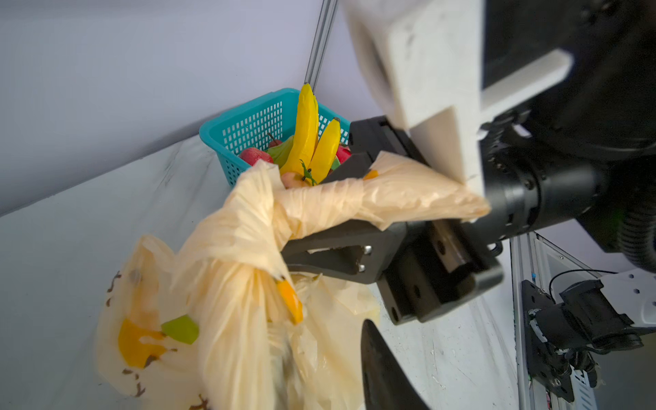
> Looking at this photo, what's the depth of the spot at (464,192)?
It's 0.082 metres away.
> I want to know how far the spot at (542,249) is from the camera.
0.613 metres or so.
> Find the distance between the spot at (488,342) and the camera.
0.393 metres, roughly.
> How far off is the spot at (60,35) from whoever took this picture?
About 0.266 metres from the camera.
